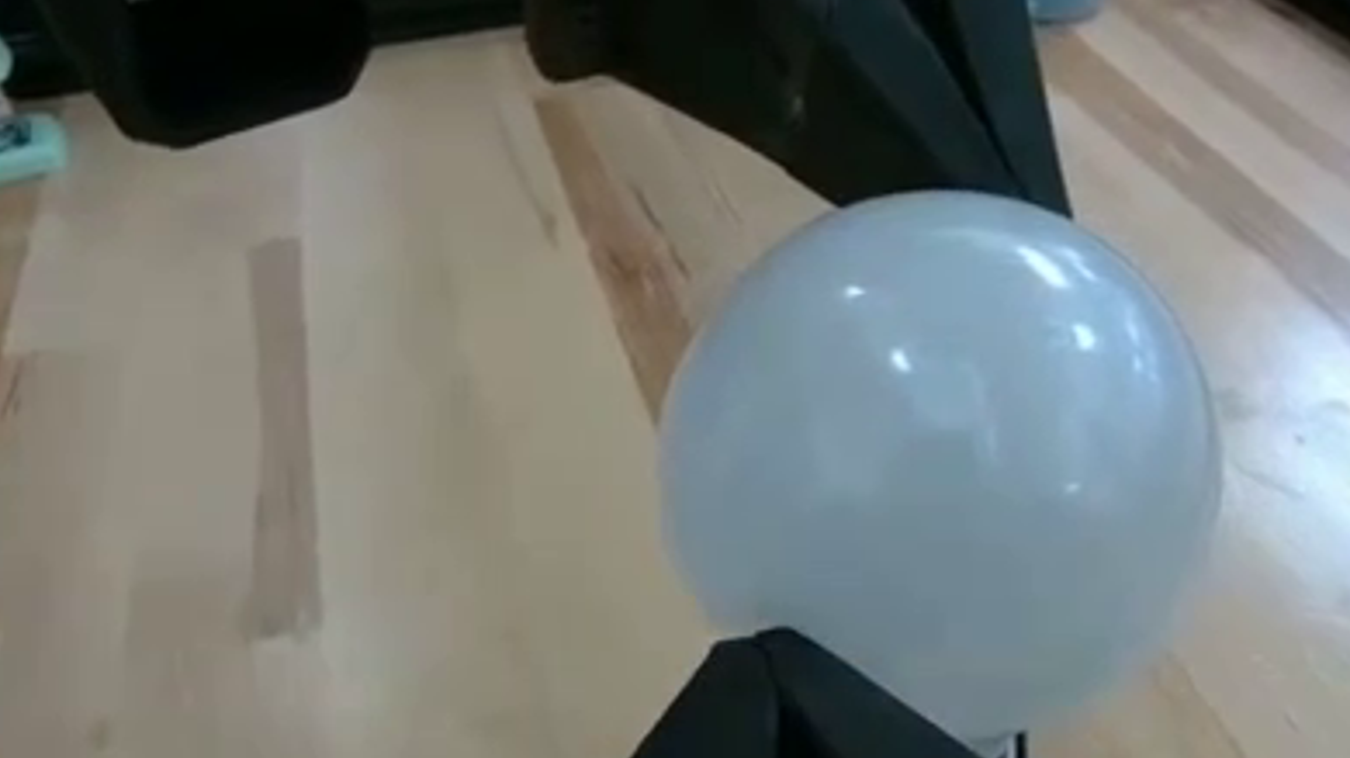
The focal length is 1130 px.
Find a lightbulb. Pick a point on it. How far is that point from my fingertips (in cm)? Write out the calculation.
Where the fingertips would meet: pixel (789, 681), depth: about 10.9 cm
Lightbulb: pixel (939, 462), depth: about 11.8 cm
Forward = object depth - fingertip depth = 11.8 - 10.9 = 0.9 cm
Right of the fingertips: about 1.7 cm
Down from the fingertips: about -2.1 cm
Straight-line distance = sqrt(forward^2 + right^2 + down^2) = sqrt(0.9^2 + 1.7^2 + (-2.1)^2) = 2.8 cm
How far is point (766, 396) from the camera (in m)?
0.128
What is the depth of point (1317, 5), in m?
0.469
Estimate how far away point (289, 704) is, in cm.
25.0
